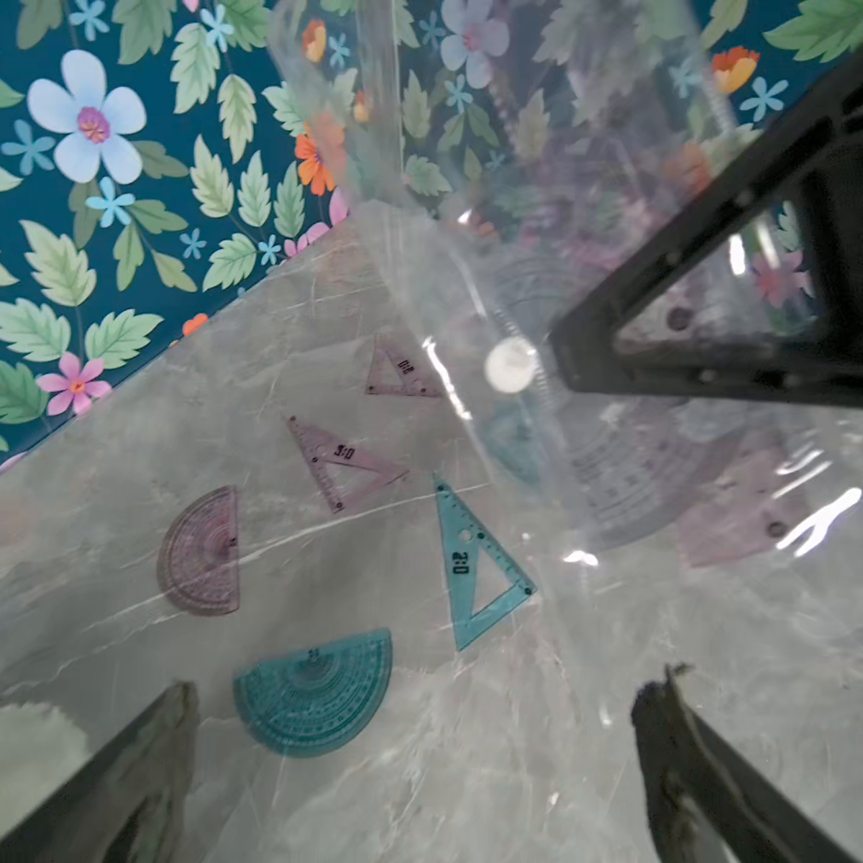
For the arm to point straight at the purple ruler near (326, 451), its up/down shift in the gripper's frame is 0.112 m down.
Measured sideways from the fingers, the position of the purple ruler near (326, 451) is 0.086 m to the left.
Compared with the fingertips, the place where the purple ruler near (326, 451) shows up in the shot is higher.
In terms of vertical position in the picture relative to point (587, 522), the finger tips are further down.
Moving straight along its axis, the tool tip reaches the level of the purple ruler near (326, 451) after 0.302 m.
